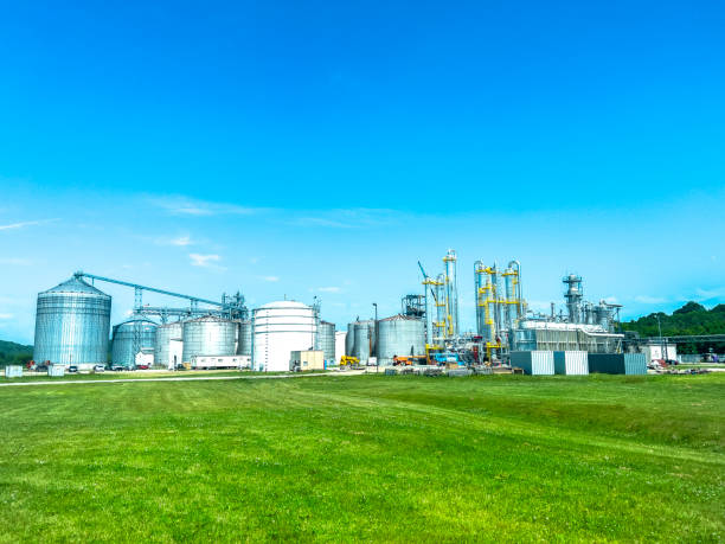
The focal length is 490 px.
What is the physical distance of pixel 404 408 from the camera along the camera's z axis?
113ft

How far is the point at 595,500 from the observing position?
13.6 metres

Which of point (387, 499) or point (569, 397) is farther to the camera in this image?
point (569, 397)

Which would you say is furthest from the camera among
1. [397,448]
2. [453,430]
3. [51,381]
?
[51,381]

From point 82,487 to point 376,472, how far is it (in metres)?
8.83

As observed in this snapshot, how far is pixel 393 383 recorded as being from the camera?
63.9 m

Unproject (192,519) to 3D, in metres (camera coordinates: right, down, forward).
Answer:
(-4.17, 6.07, 12.04)

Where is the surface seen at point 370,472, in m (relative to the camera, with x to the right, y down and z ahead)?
(0.25, 6.60, 16.19)

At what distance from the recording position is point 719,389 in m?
44.3

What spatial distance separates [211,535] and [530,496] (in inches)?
342

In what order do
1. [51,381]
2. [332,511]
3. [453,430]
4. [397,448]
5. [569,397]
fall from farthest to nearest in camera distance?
[51,381] → [569,397] → [453,430] → [397,448] → [332,511]

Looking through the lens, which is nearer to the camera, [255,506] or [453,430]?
[255,506]

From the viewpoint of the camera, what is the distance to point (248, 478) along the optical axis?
1547 centimetres

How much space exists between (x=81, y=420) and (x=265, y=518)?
2243 centimetres

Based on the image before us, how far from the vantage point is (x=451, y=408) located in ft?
121

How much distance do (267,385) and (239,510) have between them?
167 ft

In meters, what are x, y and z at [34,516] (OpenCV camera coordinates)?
(-8.04, 5.99, 12.05)

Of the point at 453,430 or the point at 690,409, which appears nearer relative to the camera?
the point at 453,430

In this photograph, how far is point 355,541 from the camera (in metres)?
11.0

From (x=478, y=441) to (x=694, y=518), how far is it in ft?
32.2

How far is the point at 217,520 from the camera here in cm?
1200

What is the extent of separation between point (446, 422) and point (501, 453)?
26.0ft

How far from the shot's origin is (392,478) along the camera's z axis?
15578 millimetres
